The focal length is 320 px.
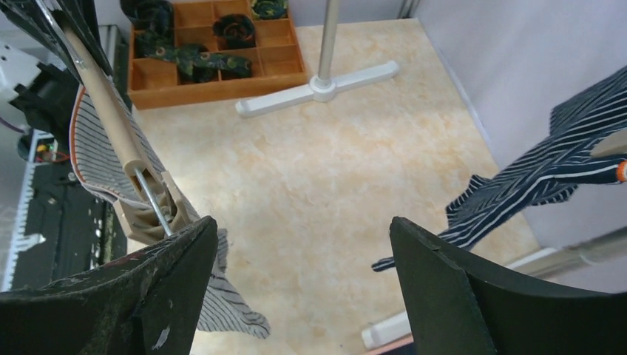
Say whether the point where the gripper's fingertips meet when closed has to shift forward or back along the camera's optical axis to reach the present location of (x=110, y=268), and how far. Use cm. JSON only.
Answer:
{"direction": "back", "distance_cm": 6.3}

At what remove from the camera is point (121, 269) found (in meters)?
0.085

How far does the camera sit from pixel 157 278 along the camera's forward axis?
3.55 inches

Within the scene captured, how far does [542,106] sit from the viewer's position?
54.0 centimetres

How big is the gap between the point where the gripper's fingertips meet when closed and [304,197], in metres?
0.431

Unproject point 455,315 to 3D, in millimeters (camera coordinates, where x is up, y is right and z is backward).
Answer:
(-36, 38, -85)

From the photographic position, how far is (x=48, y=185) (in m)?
0.540

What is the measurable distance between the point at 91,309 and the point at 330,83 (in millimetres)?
649

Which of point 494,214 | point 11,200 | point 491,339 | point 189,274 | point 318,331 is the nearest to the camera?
point 491,339

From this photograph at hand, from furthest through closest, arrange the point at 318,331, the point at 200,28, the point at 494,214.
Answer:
the point at 200,28
the point at 318,331
the point at 494,214

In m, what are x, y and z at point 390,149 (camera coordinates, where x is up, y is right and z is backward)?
(0.062, 0.155, -0.643)

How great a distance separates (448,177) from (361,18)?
50.3 centimetres

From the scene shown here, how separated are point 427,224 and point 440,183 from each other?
3.64 inches

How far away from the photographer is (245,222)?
1.803 feet

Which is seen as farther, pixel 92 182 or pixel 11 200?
pixel 11 200

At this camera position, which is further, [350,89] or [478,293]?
[350,89]

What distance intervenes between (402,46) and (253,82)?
1.295 feet

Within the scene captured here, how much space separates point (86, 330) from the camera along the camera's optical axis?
0.061m

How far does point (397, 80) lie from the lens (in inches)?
28.74

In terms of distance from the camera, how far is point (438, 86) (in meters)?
0.733

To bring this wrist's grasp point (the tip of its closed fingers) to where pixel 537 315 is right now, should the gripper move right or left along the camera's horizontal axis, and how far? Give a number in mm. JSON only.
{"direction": "right", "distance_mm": 43}

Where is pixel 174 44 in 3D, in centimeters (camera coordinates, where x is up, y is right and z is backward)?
(28.2, -29.2, -66.3)

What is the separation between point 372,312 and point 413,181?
0.254 metres

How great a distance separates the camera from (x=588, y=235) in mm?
489

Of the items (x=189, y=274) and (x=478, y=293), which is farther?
(x=189, y=274)

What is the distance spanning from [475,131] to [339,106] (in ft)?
0.977

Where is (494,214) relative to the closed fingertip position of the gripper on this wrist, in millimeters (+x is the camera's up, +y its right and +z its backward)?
(0, 108, -34)
